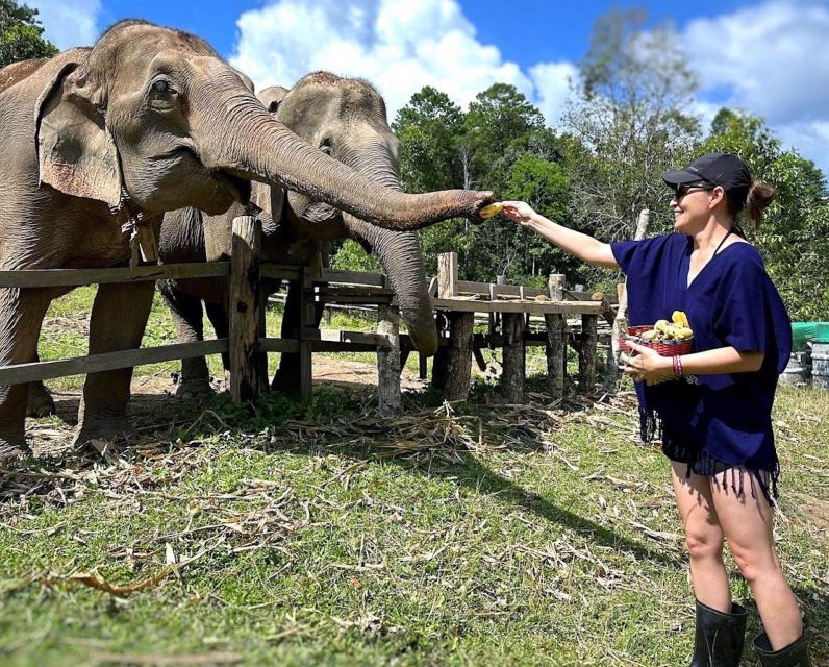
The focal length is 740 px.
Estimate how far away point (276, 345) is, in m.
5.871
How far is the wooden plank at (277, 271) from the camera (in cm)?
600.4
